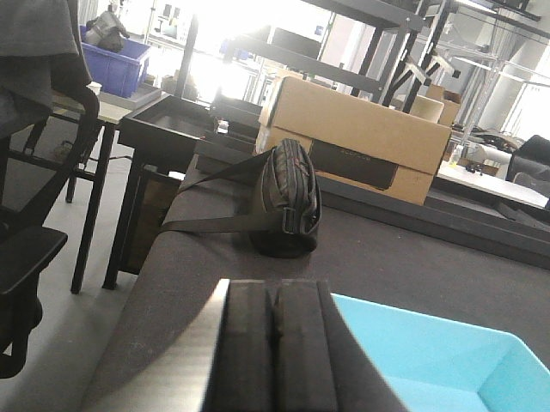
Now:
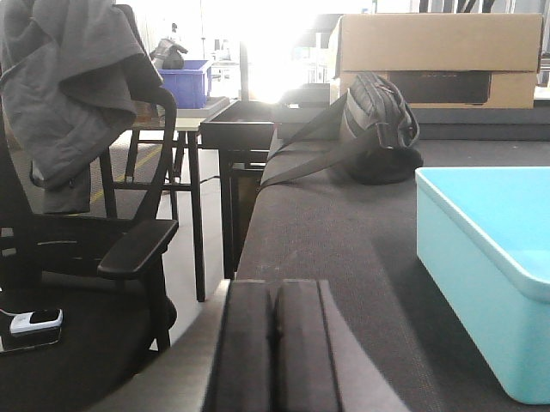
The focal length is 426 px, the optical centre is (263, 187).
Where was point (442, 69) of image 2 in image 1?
[358, 150]
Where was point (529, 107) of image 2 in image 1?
[420, 204]
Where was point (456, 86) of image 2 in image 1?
[366, 168]
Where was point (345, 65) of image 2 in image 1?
[277, 121]
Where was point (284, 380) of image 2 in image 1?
on the gripper
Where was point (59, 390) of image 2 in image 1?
out of view
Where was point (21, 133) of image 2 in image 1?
out of view
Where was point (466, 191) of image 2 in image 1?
hidden
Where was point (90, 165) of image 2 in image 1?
out of view
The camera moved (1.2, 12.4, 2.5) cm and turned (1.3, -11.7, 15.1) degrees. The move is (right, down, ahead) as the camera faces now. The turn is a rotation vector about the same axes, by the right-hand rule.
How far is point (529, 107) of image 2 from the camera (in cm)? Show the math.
Same point in image 1: (420, 204)
Lens distortion: small
With the camera's turn undone = (420, 204) rotated by (-1.3, 11.7, -15.1) degrees = (528, 158)
Shift in y = 158 - 107 = 51 px
Pixels from centre = 158 - 187 = -29 px
Depth = (focal length × move down - pixels from centre × move ahead) / shift = (426 × 12.4 - (-29) × 2.5) / 51 = (5282.4 - (-72.5)) / 51 = 5354.9 / 51 = 105.0 cm
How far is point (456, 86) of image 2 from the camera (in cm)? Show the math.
Same point in image 1: (366, 168)
Lens distortion: small
With the camera's turn undone = (366, 168) rotated by (-1.3, 11.7, -15.1) degrees = (455, 137)
Shift in y = 137 - 86 = 51 px
Pixels from centre = 137 - 187 = -50 px
Depth = (focal length × move down - pixels from centre × move ahead) / shift = (426 × 12.4 - (-50) × 2.5) / 51 = (5282.4 - (-125)) / 51 = 5407.4 / 51 = 106.0 cm
